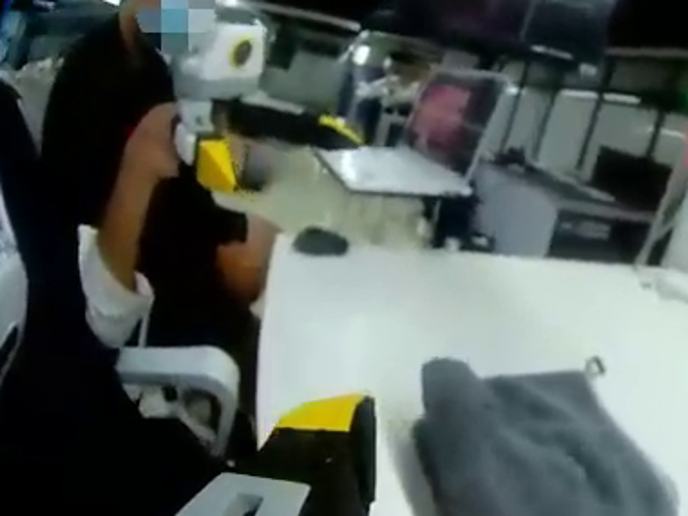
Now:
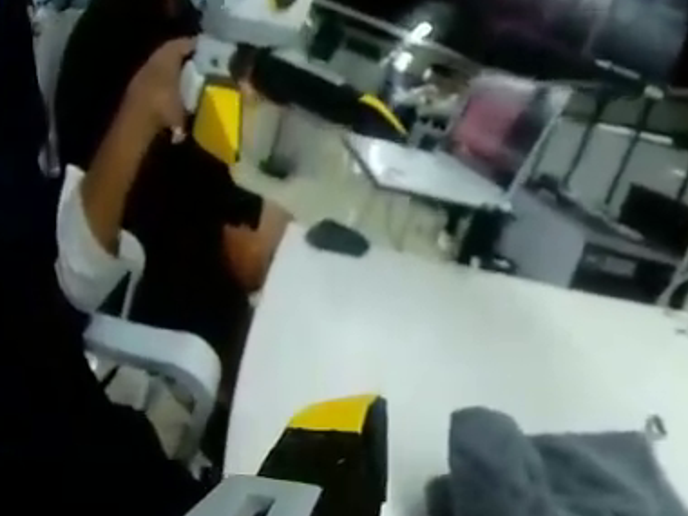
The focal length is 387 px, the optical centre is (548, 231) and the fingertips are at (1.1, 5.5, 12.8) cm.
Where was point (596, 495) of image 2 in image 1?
[540, 421]
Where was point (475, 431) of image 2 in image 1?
[439, 377]
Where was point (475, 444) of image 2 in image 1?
[439, 386]
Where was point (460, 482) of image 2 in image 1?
[431, 417]
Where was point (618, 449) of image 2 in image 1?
[561, 385]
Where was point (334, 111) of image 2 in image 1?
[299, 132]
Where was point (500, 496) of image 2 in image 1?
[459, 422]
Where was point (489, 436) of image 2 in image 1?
[450, 379]
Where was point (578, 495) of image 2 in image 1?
[524, 421]
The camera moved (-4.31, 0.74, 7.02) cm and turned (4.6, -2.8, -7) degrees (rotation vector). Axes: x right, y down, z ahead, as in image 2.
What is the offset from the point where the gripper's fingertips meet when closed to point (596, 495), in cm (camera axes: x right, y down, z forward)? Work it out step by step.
Match in image 1: (540, 421)
Lens distortion: too large to triangulate
Depth ≈ 20.2 cm
Right of the camera ≈ 3.0 cm
Down from the camera ≈ 16.7 cm
From the fingertips = (right, down, depth) − fingertips = (3.0, 16.7, 20.2) − (1.1, 5.5, 12.8) = (1.9, 11.2, 7.4) cm
Would the fingertips close on that exact spot? no
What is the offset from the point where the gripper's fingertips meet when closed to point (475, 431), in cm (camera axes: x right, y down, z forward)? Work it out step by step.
Match in image 1: (439, 377)
Lens distortion: too large to triangulate
Depth ≈ 20.4 cm
Right of the camera ≈ -4.4 cm
Down from the camera ≈ 11.9 cm
From the fingertips = (right, down, depth) − fingertips = (-4.4, 11.9, 20.4) − (1.1, 5.5, 12.8) = (-5.5, 6.4, 7.6) cm
Would the fingertips close on that exact spot? no
